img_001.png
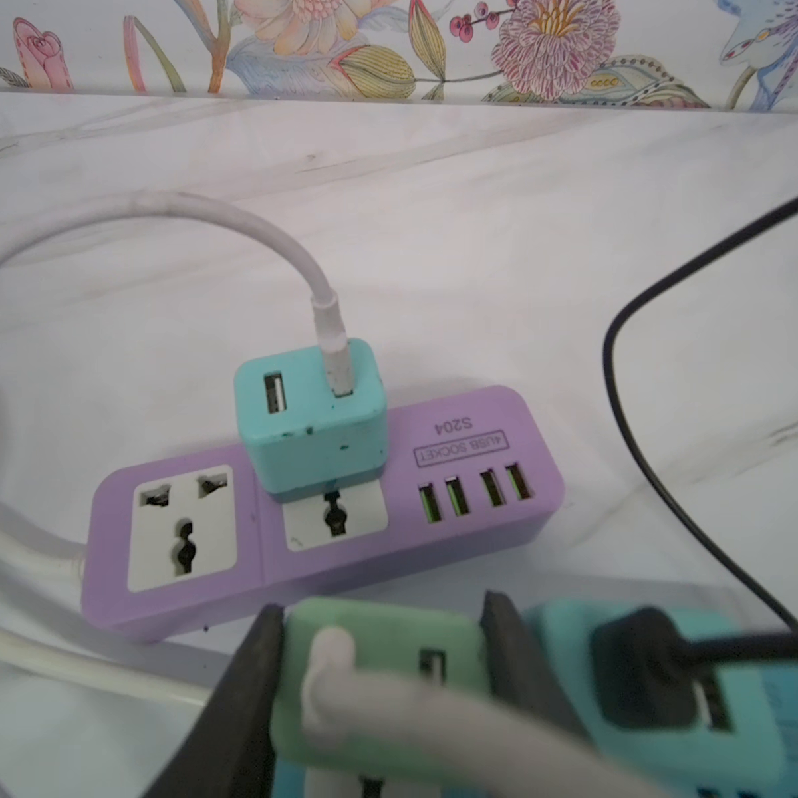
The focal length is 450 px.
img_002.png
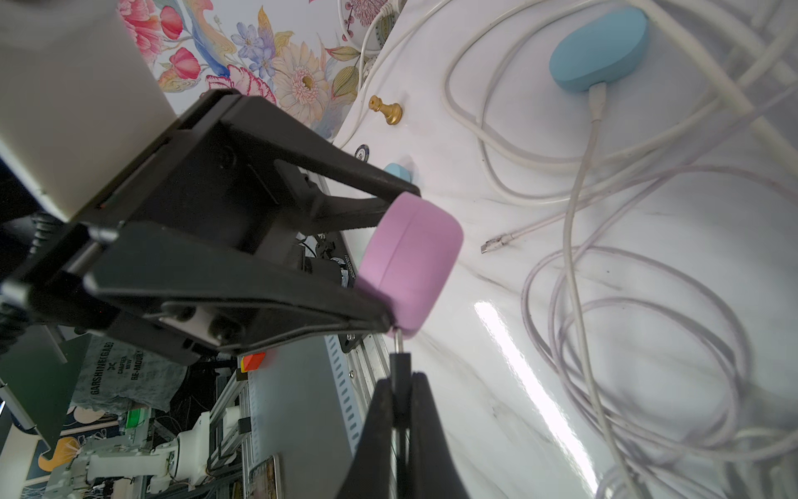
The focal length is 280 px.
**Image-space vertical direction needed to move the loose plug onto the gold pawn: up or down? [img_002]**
up

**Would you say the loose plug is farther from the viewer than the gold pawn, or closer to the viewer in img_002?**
closer

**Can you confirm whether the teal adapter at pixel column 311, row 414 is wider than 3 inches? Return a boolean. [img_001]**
false

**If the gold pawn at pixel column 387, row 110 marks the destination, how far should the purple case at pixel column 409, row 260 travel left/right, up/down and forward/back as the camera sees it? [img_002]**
left: 0.4 inches; up: 6.9 inches; forward: 12.3 inches

